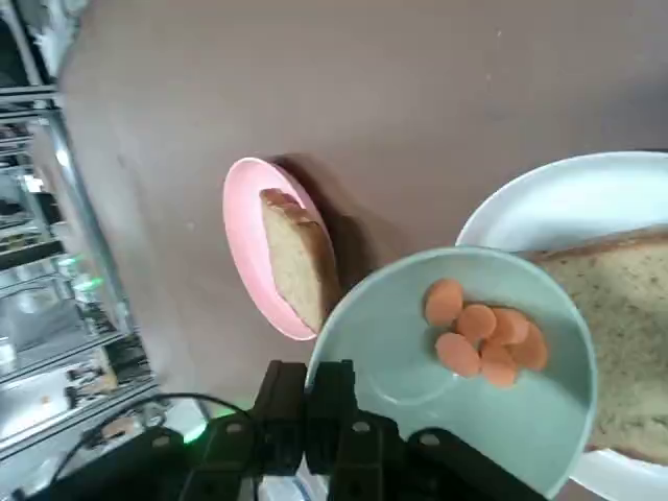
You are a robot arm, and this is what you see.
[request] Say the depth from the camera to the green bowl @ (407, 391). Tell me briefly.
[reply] Depth: 18.4 centimetres.
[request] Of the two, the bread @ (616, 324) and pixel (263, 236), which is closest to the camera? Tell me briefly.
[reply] The nearer one is the bread @ (616, 324).
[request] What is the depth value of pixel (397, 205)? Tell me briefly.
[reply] About 29.6 centimetres.
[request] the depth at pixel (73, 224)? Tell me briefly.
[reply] Roughly 250.2 centimetres.
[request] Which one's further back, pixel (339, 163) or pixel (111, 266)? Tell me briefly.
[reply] pixel (111, 266)
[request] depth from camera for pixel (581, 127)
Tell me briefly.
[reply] About 18.7 centimetres from the camera.
